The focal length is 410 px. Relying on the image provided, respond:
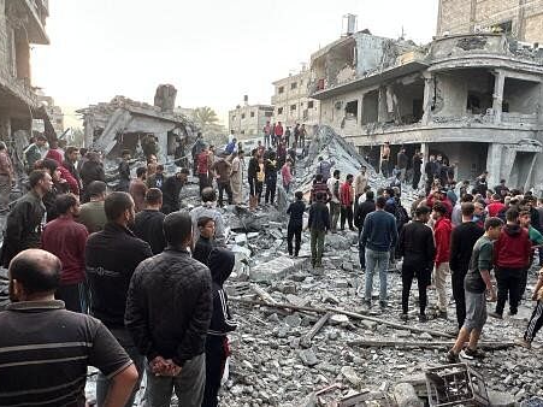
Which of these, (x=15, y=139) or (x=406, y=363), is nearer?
(x=406, y=363)

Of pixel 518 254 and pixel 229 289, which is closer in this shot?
pixel 518 254

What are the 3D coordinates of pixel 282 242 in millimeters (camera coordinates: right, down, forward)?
(310, 1079, 11406)

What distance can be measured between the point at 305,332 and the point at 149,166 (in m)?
5.27

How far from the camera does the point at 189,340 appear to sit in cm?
278

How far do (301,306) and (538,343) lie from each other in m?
3.51

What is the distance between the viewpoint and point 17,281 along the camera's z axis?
1913mm

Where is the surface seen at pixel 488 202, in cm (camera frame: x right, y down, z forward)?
(563, -2, 1044)

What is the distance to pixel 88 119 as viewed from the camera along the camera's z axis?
2193cm

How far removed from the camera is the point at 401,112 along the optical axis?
27762 millimetres

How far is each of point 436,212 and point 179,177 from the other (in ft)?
16.8

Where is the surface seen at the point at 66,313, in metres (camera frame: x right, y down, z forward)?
(-0.93, 0.50, 1.93)

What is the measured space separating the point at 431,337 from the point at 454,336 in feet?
1.11

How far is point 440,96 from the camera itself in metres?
23.6

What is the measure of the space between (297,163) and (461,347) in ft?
56.9

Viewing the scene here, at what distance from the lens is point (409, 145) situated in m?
26.0

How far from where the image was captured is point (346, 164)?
67.7ft

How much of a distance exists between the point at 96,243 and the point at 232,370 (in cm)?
233

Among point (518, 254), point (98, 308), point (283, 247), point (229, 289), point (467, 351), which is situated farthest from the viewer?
point (283, 247)

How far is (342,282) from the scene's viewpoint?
861 cm

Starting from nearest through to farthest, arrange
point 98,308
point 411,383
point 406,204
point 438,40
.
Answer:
point 98,308
point 411,383
point 406,204
point 438,40

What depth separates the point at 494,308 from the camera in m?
7.20

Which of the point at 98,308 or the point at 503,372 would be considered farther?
the point at 503,372
